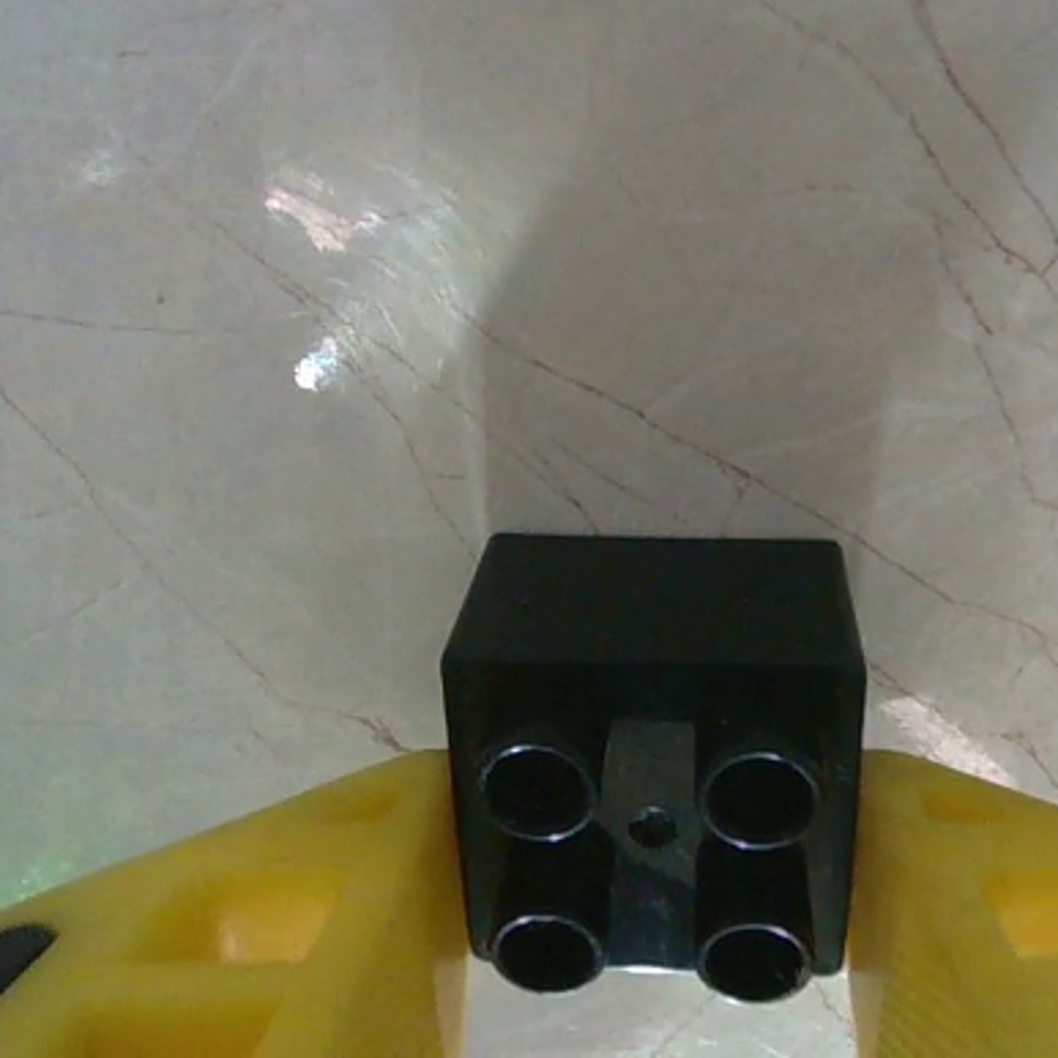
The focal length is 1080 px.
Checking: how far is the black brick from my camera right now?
79 mm
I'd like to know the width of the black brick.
31 mm
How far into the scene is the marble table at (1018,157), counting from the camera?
82 mm
